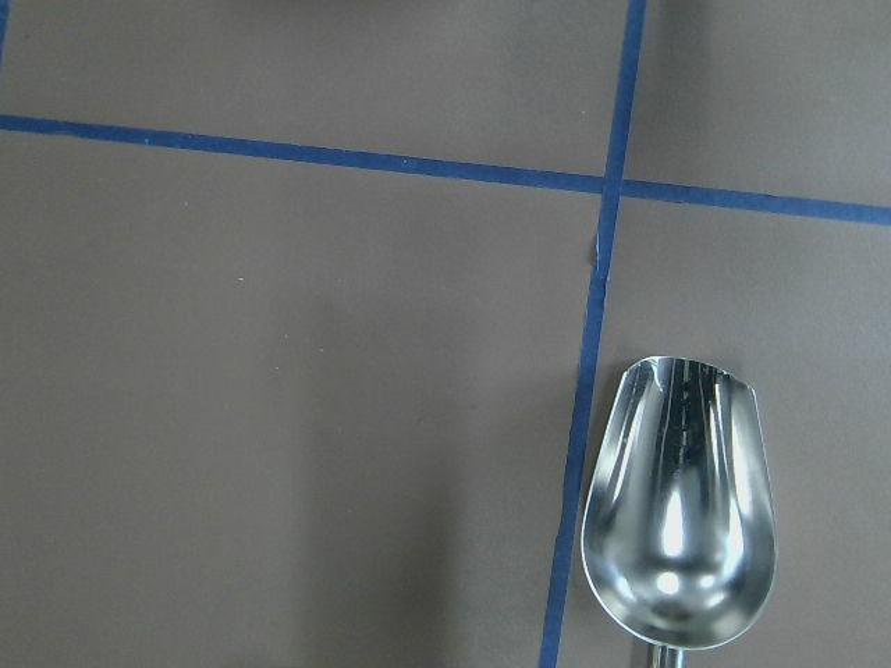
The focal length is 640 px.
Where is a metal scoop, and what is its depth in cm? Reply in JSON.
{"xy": [677, 522], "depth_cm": 34.7}
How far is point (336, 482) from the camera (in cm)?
38.5
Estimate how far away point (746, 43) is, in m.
0.37
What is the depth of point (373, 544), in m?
0.38
